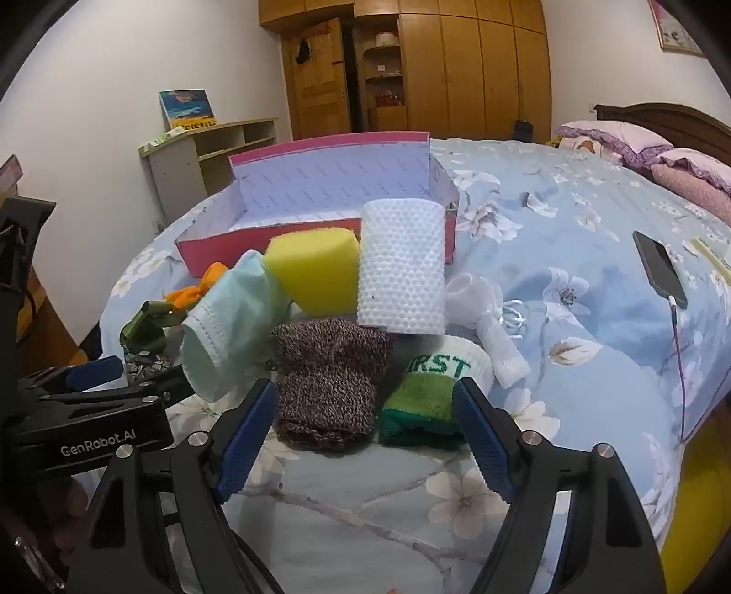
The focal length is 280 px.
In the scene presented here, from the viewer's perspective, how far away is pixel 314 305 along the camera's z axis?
0.191 m

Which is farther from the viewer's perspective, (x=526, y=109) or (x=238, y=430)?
(x=526, y=109)

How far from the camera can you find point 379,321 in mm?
141

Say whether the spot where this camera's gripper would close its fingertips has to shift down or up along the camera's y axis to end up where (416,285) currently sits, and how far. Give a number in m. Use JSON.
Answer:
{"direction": "up", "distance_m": 0.048}

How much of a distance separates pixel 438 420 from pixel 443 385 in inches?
0.68

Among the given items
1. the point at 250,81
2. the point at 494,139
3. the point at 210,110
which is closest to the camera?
the point at 210,110

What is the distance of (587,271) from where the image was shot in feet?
0.704

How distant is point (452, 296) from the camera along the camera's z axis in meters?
0.154

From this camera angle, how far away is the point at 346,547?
89 millimetres

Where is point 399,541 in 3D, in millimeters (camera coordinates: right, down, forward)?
(14, 101, 89)

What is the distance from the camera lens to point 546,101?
196.2cm

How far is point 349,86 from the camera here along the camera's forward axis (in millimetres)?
2626

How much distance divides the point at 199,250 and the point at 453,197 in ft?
0.841

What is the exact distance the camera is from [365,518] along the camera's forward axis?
0.327 feet

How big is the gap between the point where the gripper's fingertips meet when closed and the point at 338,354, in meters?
0.023

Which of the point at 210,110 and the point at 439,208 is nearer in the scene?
the point at 439,208

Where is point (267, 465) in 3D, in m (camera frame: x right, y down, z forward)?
(-0.051, 0.083, 0.124)

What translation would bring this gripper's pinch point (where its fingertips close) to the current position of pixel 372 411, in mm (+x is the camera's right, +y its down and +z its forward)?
(2, 17, 8)

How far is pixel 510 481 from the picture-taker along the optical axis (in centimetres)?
5.9

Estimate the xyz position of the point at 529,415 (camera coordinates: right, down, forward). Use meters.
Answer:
(0.094, 0.062, 0.133)

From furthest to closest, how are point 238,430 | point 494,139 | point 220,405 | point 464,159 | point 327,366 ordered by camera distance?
point 494,139, point 464,159, point 220,405, point 327,366, point 238,430

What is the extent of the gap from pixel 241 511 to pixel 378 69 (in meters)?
3.712

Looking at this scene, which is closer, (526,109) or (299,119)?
(526,109)

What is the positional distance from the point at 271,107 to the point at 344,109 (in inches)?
33.11

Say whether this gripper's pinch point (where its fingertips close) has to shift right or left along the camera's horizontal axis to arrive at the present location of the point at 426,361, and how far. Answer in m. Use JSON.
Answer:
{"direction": "right", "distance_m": 0.030}

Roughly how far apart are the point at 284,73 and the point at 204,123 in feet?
6.495

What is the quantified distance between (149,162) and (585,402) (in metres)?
1.909
